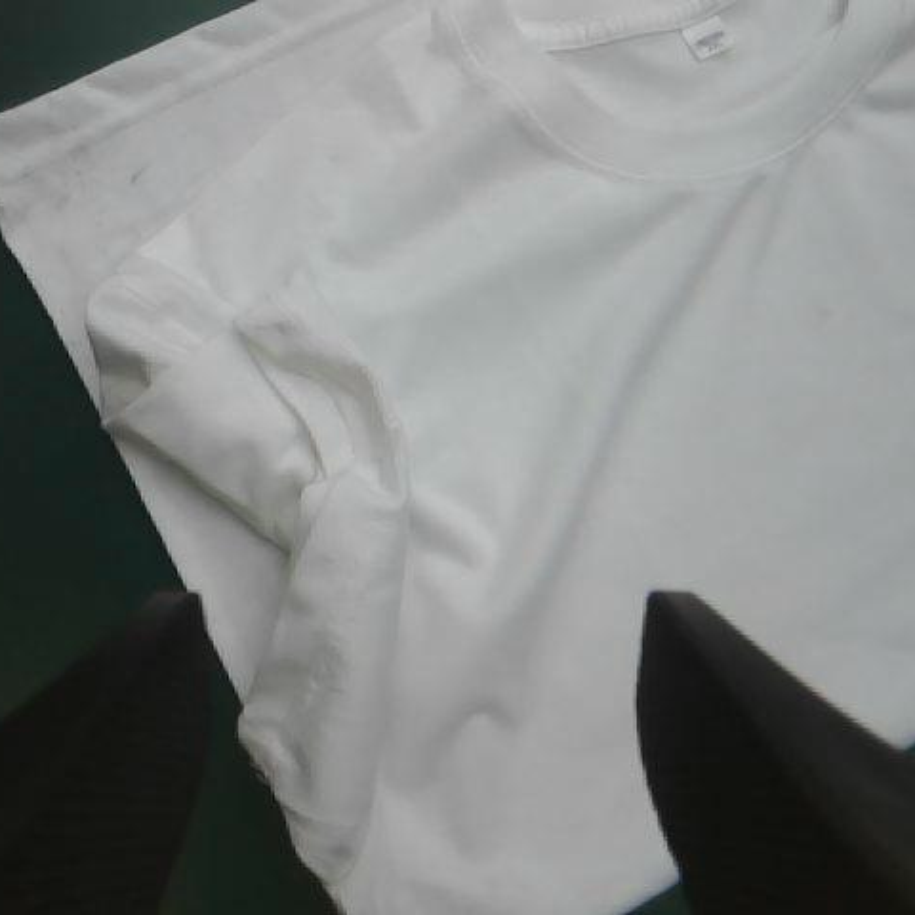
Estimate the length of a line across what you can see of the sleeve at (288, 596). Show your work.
Actual span ≈ 22.7 cm
Opposite edges: (204, 198), (346, 872)
Apparent span = √((346 - 204)² + (872 - 198)²) = 689 px
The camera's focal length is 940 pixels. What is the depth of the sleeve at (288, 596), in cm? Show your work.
Depth = focal length · actual span / apparent span = 940 · 22.7 / 689 = 31.0 cm
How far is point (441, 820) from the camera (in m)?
0.312
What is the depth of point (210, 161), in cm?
33.6
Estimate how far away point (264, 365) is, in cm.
31.0
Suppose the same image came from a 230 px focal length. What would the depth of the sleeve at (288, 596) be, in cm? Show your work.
Depth = focal length · actual span / apparent span = 230 · 22.7 / 689 = 7.6 cm
